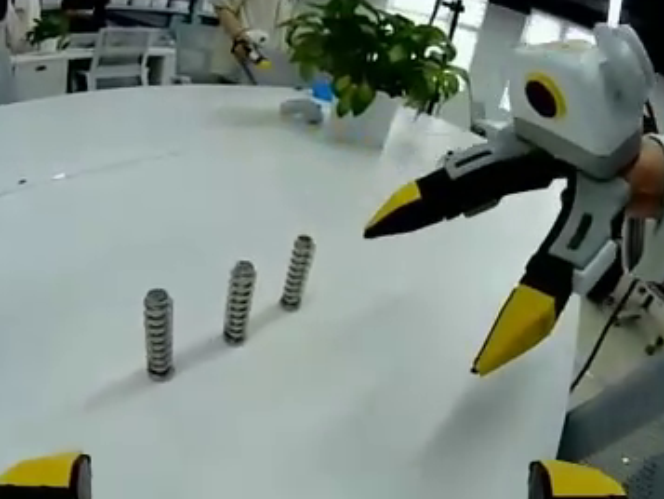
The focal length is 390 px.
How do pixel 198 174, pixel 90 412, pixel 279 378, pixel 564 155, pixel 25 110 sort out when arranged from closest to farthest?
pixel 90 412, pixel 564 155, pixel 279 378, pixel 198 174, pixel 25 110

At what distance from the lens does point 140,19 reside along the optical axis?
14.733 feet

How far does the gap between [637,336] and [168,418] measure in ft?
10.685

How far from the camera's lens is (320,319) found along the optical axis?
296 mm

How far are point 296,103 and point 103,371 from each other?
2.902ft

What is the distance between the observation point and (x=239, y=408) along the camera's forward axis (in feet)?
0.676

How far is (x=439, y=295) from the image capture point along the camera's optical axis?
1.219 ft

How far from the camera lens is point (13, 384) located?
0.165 metres

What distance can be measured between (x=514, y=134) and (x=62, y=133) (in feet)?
2.222

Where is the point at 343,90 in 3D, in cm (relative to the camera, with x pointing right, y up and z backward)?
(2.3, 31.6, -73.5)

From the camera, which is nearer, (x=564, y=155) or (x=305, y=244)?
(x=564, y=155)

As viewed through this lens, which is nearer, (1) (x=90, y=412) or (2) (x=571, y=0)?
(1) (x=90, y=412)

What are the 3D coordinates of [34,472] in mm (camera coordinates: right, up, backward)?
(-77, -56, -68)

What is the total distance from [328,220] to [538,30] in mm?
5821

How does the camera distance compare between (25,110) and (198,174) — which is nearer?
(198,174)

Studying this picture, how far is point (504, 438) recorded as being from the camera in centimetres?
22.9

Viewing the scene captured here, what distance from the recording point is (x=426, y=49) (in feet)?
2.283

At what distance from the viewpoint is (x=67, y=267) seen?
26.8 cm

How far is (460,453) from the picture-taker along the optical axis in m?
0.211

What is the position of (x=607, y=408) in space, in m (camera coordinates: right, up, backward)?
(0.219, -0.119, -0.235)

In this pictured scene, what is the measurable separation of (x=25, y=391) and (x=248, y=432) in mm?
136

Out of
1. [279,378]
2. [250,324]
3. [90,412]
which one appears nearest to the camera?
[90,412]

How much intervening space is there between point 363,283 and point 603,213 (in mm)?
223
